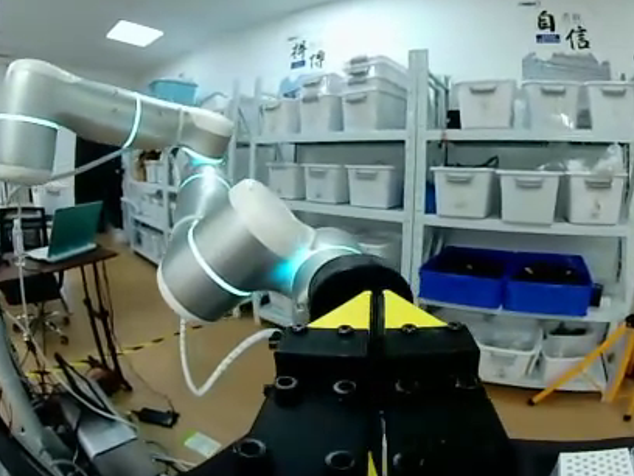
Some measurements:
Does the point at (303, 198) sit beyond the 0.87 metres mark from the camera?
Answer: Yes
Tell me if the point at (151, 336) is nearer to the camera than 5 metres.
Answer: Yes
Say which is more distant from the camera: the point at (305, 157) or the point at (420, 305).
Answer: The point at (305, 157)
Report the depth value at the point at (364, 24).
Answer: 2.11 metres
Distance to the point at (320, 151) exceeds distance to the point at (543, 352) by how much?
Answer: 1.13 metres
